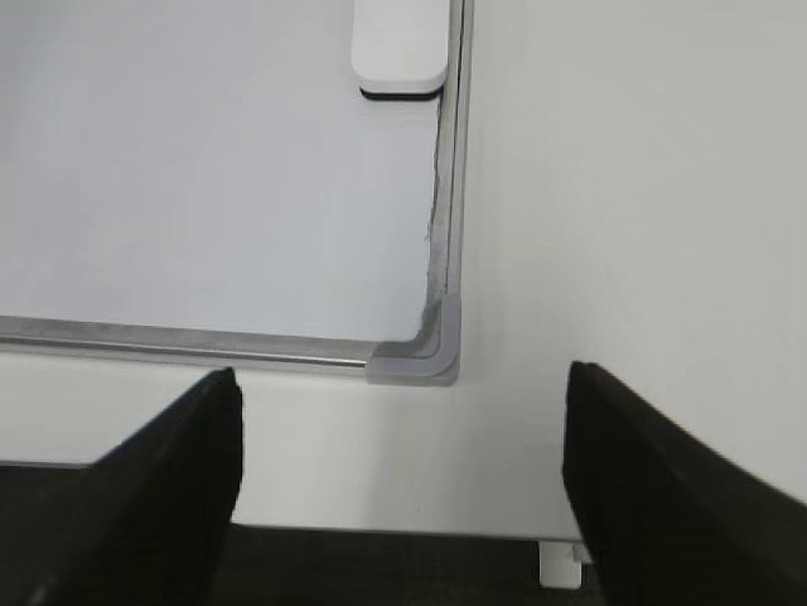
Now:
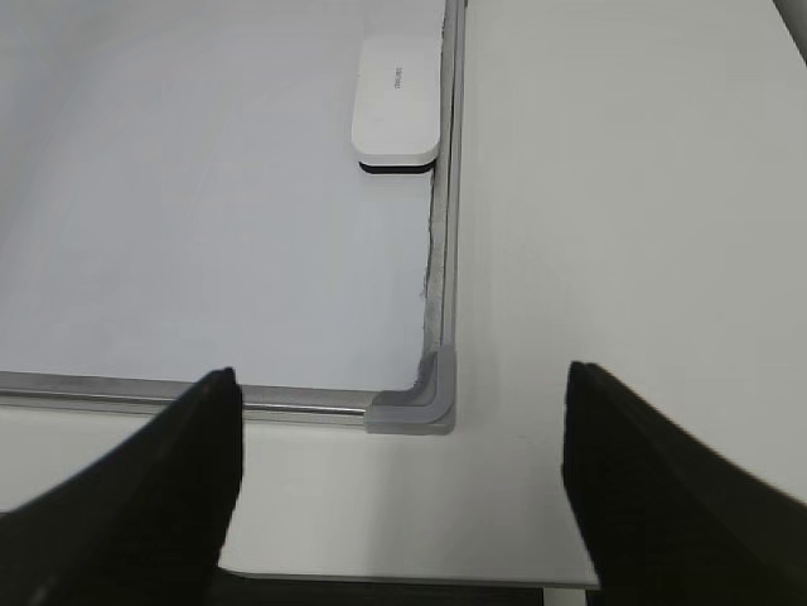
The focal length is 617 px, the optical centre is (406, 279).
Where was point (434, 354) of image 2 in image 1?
[438, 303]
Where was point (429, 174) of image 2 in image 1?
[435, 103]
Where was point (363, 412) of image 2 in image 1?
[364, 364]
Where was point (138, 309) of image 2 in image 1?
[127, 250]
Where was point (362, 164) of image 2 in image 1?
[363, 91]
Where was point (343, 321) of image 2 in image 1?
[343, 265]
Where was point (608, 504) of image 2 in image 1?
on the gripper
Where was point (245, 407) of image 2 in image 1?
[241, 356]
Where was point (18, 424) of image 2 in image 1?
[9, 370]
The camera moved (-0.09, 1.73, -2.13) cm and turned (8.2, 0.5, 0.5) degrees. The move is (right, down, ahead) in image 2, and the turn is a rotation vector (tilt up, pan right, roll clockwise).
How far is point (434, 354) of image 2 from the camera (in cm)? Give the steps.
In image 1: (438, 303)
Lens distortion: small
Without the rotation = (438, 303) rotated by (-8.2, -0.5, -0.5) degrees = (434, 392)
Disparity in y = 392 - 354 = 38 px
Pixels from centre = 392 - 279 = 113 px
Depth = (focal length * move down - pixels from centre * move ahead) / disparity = (617 * 1.73 - 113 * (-2.13)) / 38 = (1067.41 - (-240.69)) / 38 = 1308.1 / 38 = 34.4 cm
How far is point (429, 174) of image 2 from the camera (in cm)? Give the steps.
In image 1: (435, 103)
Lens distortion: small
Without the rotation = (435, 103) rotated by (-8.2, -0.5, -0.5) degrees = (428, 195)
Disparity in y = 195 - 174 = 21 px
Pixels from centre = 195 - 279 = -84 px
Depth = (focal length * move down - pixels from centre * move ahead) / disparity = (617 * 1.73 - (-84) * (-2.13)) / 21 = (1067.41 - 178.92) / 21 = 888.49 / 21 = 42.3 cm
